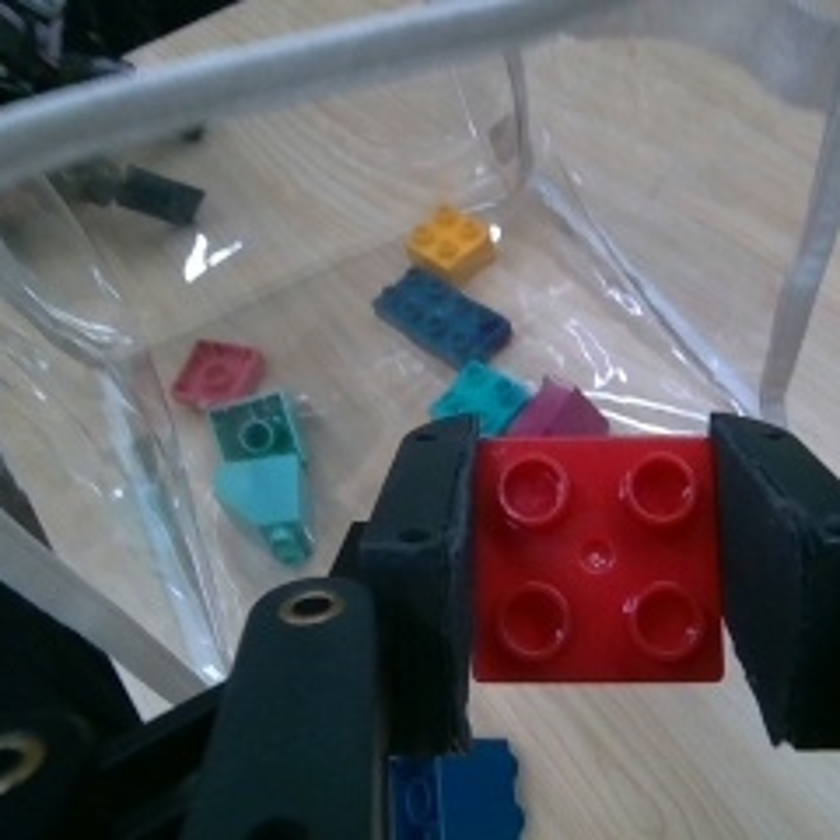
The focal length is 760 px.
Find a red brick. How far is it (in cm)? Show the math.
Position in the image: (593, 561)
Opposite edges: (598, 439), (598, 680)
Size in the image = 680 - 439 = 241 px
True size: about 3.0 cm
Distance = focal length * true size / size in the image = 760 * 3.0 / 241 = 9.5 cm
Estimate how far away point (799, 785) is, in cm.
24.8
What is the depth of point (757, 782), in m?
0.250
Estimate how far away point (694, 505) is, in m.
0.095
